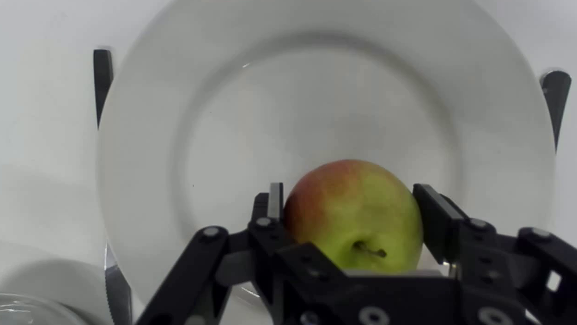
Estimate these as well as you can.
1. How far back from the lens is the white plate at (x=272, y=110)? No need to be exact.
~20 cm
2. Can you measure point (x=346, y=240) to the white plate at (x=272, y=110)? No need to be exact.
~10 cm
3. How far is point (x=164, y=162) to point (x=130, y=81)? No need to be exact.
~5 cm
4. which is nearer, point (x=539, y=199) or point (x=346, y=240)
point (x=346, y=240)
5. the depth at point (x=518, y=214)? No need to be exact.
~19 cm
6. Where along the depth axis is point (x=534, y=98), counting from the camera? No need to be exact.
~19 cm
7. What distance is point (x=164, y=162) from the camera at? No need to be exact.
~20 cm
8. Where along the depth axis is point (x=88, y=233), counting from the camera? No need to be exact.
~22 cm
